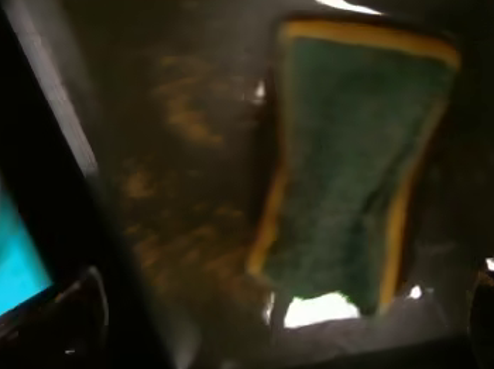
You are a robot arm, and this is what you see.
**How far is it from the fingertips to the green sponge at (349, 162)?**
Close to 60 mm.

